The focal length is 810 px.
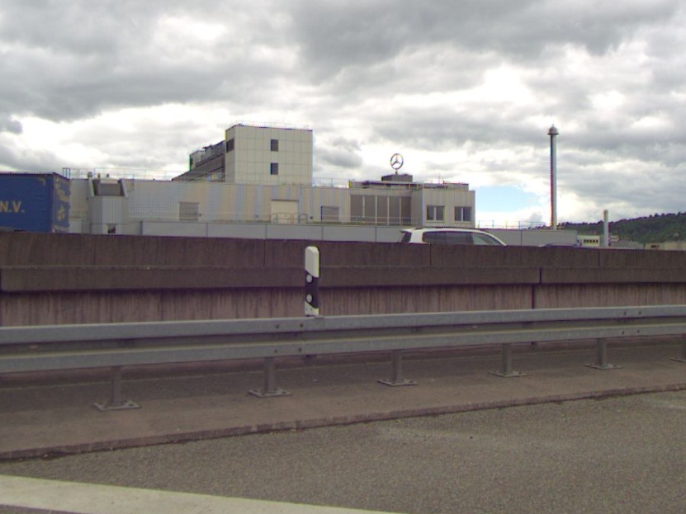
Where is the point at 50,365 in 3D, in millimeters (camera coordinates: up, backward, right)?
(-727, -5569, -2034)

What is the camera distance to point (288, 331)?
6.59 meters

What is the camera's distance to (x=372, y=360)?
8501mm

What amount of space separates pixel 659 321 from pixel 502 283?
5.60ft

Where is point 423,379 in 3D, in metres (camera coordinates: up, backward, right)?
(-1.09, -7.63, 0.73)

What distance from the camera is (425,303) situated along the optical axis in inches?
352

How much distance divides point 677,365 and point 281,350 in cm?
479

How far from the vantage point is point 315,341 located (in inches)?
263

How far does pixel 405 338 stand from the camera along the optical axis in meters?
7.22

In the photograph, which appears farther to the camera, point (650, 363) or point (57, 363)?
point (650, 363)

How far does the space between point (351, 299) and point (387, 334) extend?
142cm

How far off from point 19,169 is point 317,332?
29983mm

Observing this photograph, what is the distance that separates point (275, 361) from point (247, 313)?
1.85 feet

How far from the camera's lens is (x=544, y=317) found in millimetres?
8161

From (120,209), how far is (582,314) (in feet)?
226

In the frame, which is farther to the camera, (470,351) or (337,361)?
(470,351)

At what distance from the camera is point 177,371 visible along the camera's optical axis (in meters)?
7.43

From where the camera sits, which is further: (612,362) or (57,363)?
(612,362)

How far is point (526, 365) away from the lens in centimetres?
853

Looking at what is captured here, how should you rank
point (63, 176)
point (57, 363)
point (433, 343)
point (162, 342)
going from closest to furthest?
point (57, 363) → point (162, 342) → point (433, 343) → point (63, 176)

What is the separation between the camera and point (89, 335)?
5677 mm

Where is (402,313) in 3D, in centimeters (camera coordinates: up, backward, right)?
(-57, -878, 62)

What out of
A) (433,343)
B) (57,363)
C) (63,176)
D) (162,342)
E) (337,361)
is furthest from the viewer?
(63,176)
